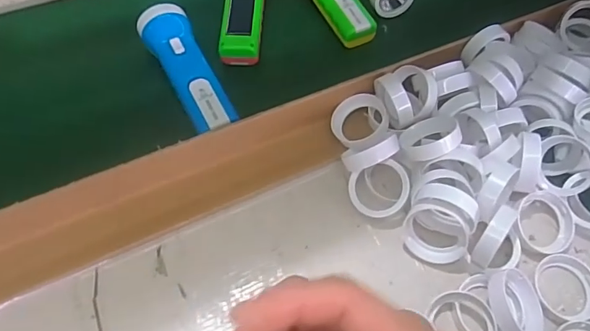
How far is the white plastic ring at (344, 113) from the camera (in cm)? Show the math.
Opposite edges: (330, 121), (389, 121)
Actual size: about 5.7 cm
Size in pixels = 389 - 330 = 59 px
Focal length: about 470 px
Distance = focal length * actual size / size in pixels = 470 * 5.7 / 59 = 45.4 cm
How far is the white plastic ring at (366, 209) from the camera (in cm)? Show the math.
Opposite edges: (348, 188), (410, 188)
Actual size: about 5.5 cm
Size in pixels = 410 - 348 = 62 px
Distance = focal length * actual size / size in pixels = 470 * 5.5 / 62 = 41.7 cm
